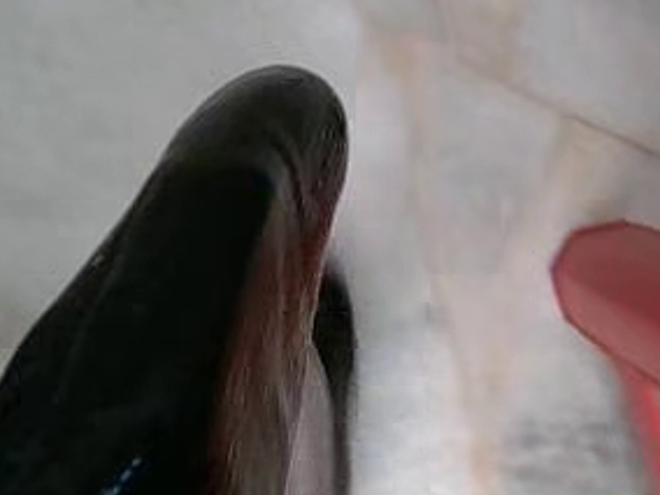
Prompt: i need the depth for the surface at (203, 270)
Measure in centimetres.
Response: 6.6cm

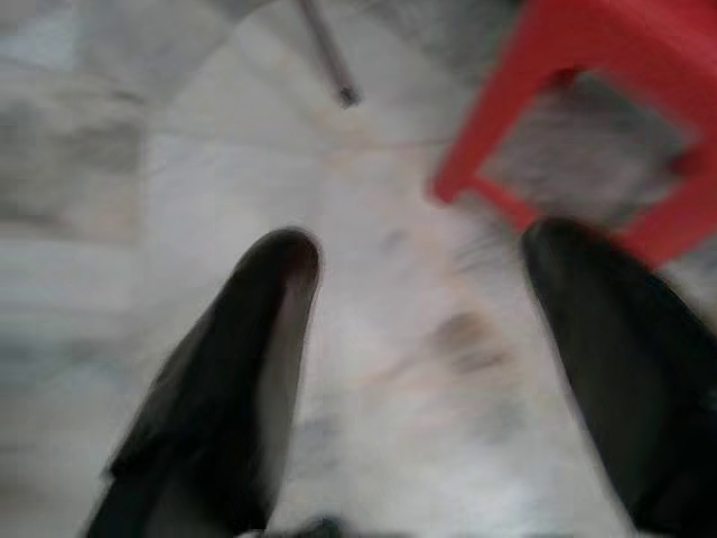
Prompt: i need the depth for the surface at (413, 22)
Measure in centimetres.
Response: 87.0cm

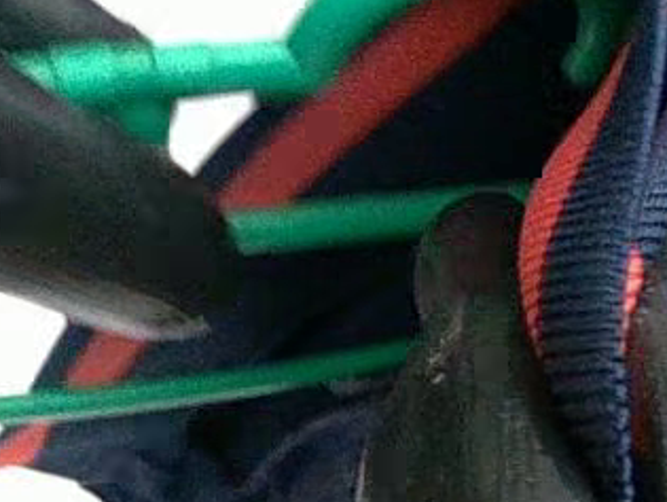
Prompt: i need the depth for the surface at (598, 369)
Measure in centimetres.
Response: 5.7cm

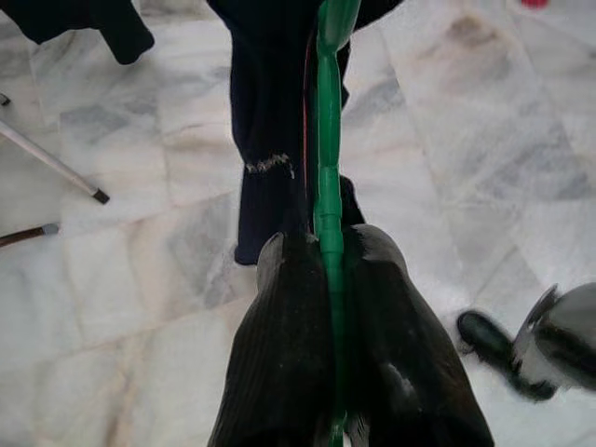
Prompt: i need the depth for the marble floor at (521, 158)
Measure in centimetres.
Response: 82.4cm

